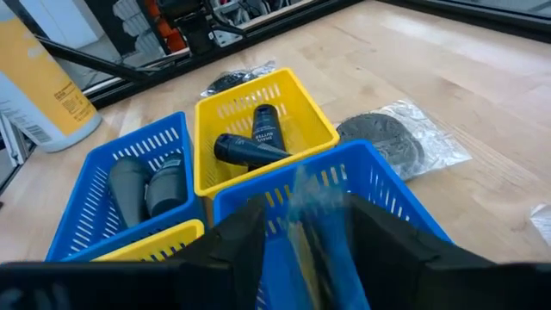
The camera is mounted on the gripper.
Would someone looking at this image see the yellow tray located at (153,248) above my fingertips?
no
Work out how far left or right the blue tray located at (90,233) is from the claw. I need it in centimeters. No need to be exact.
left 17 cm
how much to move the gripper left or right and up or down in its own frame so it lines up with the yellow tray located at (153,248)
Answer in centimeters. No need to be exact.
left 9 cm, down 6 cm
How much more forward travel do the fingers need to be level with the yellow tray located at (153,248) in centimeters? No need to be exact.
~5 cm
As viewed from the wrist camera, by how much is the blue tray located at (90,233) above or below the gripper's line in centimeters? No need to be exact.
down 9 cm
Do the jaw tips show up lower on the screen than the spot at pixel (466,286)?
no
